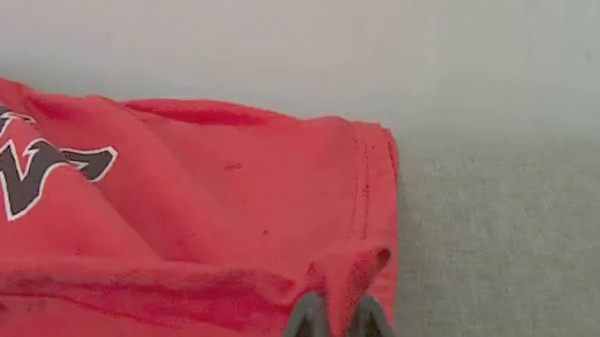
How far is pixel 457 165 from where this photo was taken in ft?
0.949

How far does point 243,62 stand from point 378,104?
0.341 feet

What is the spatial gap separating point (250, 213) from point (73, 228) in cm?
7.1

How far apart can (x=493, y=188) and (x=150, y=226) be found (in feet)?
0.525

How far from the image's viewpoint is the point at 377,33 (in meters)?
0.400

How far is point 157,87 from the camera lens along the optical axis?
0.455 m

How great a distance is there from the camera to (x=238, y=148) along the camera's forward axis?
0.303m

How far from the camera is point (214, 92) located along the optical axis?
17.72 inches

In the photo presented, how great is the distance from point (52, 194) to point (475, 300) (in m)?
0.175

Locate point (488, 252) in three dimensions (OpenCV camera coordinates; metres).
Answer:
(0.079, 0.035, 0.232)

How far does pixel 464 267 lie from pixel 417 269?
20mm

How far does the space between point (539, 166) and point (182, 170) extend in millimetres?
179

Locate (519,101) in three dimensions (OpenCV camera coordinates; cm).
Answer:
(16.2, -4.9, 41.7)

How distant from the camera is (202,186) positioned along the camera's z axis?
0.261 m

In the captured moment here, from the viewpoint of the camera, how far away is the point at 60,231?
0.733 feet

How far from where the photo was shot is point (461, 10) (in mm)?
382

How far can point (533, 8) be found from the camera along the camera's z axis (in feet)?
1.223

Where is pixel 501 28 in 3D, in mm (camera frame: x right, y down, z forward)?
(135, -94, 385)
